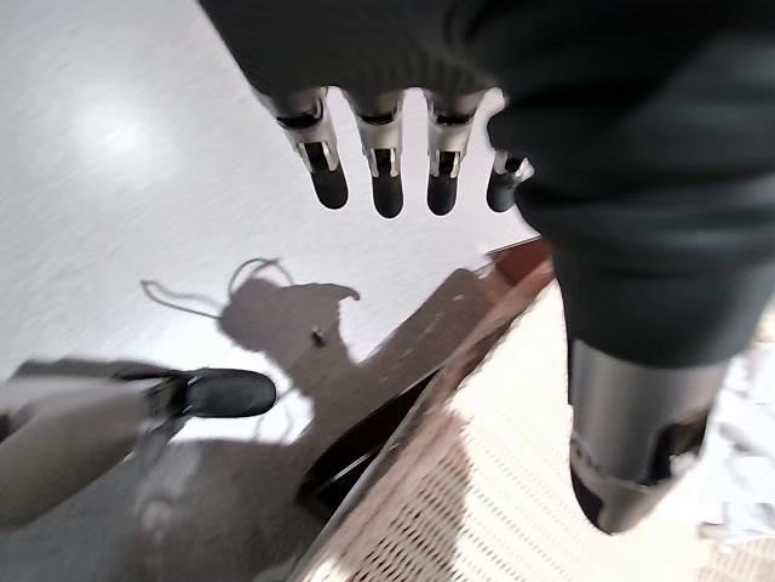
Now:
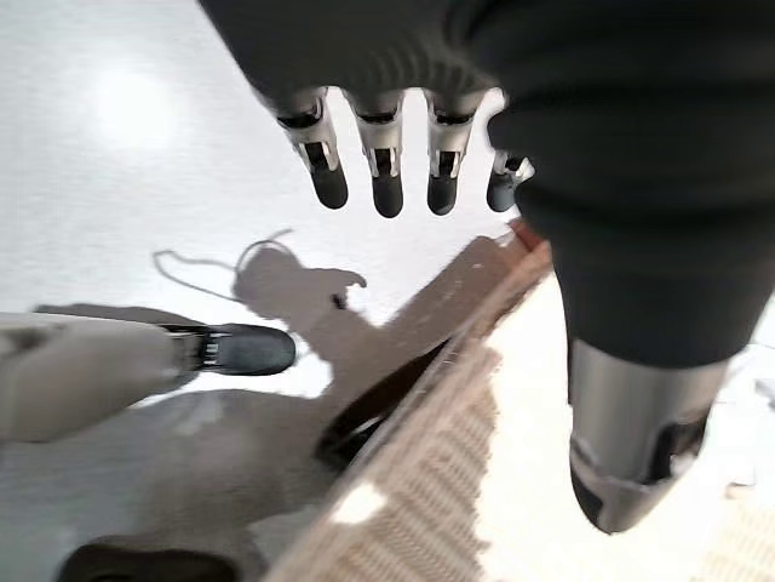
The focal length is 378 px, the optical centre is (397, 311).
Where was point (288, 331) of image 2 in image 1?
[268, 371]
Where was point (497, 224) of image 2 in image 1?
[477, 256]
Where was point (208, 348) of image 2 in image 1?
[185, 395]
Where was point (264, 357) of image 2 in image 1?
[243, 400]
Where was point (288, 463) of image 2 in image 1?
[270, 509]
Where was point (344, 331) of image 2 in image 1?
[324, 369]
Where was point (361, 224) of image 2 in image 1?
[340, 261]
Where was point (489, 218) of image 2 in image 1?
[468, 250]
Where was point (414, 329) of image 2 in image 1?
[396, 363]
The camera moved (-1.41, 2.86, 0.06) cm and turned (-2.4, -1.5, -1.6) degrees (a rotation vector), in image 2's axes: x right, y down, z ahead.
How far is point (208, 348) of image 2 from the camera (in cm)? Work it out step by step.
Match in image 1: (185, 395)
Lens distortion: small
With the camera's turn undone = (185, 395) rotated by (2.4, 1.5, 1.6) degrees = (197, 372)
Shift in y = 372 - 348 = 24 px
Pixels from centre = 372 - 311 = 61 px
Depth = (focal length * move down - pixels from centre * move ahead) / shift = (378 * 2.86 - 61 * 0.06) / 24 = (1081.08 - 3.66) / 24 = 1077.42 / 24 = 44.9 cm
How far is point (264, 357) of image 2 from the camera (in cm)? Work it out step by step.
Match in image 1: (243, 400)
Lens distortion: small
With the camera's turn undone = (243, 400) rotated by (2.4, 1.5, 1.6) degrees = (254, 379)
Shift in y = 379 - 357 = 22 px
Pixels from centre = 379 - 311 = 68 px
Depth = (focal length * move down - pixels from centre * move ahead) / shift = (378 * 2.86 - 68 * 0.06) / 22 = (1081.08 - 4.08) / 22 = 1077 / 22 = 49.0 cm
